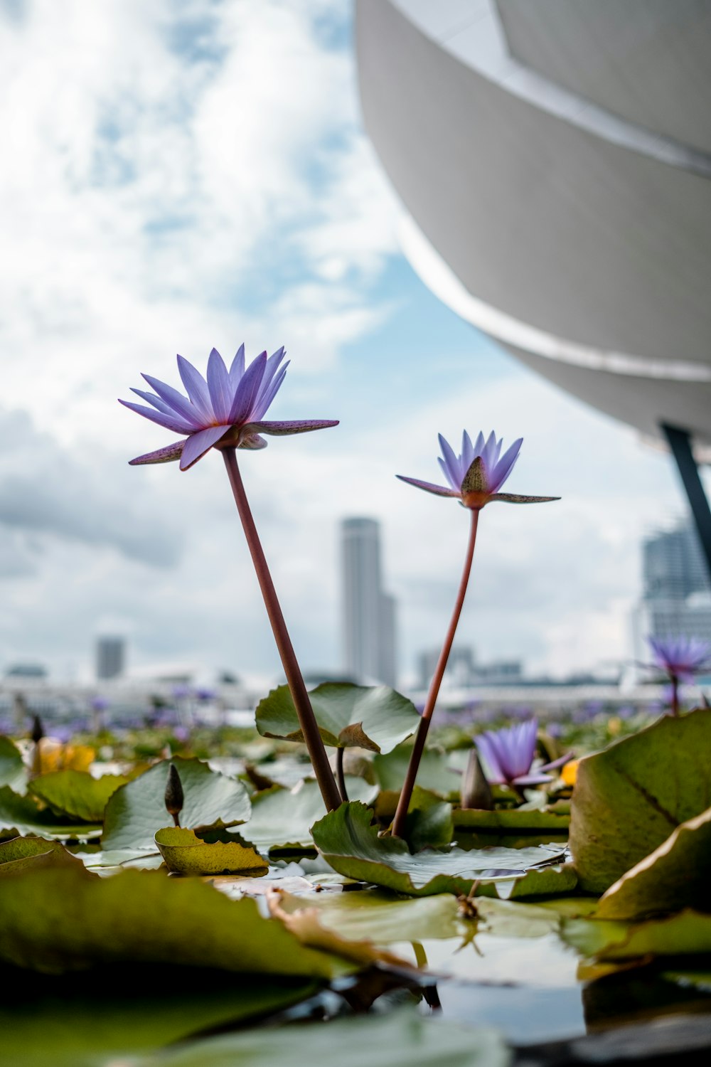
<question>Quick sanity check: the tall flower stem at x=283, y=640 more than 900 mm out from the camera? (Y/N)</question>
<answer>N</answer>
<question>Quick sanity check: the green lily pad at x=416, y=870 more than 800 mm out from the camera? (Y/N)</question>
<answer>N</answer>
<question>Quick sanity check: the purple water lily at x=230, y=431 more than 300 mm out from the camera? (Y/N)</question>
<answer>Y</answer>
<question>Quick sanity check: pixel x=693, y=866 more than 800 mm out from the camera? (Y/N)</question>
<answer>N</answer>
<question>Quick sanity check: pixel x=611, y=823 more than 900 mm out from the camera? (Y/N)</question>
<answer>N</answer>
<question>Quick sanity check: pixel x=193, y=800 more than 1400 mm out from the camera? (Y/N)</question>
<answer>N</answer>
